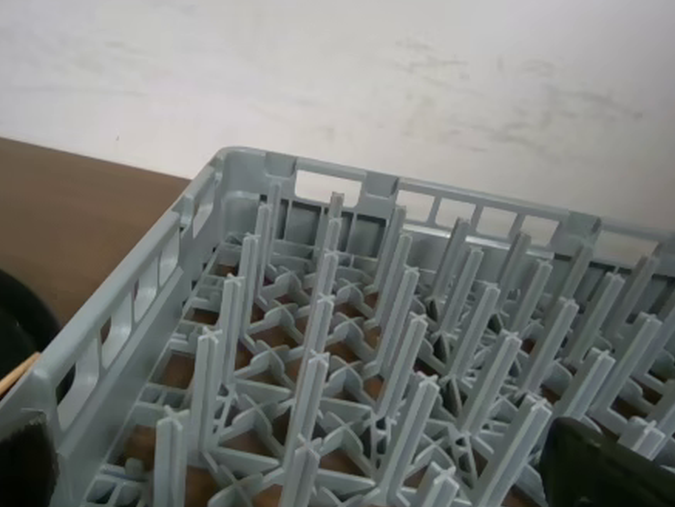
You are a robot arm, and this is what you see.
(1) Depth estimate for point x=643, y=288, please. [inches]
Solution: About 17.9 in.
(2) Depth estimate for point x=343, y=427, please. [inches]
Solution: About 11.6 in.
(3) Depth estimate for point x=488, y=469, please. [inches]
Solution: About 10.5 in.
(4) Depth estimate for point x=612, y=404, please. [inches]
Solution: About 15.1 in.
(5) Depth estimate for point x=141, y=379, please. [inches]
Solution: About 11.3 in.
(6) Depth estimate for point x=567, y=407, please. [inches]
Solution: About 12.5 in.
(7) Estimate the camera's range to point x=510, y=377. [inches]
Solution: About 15.0 in.
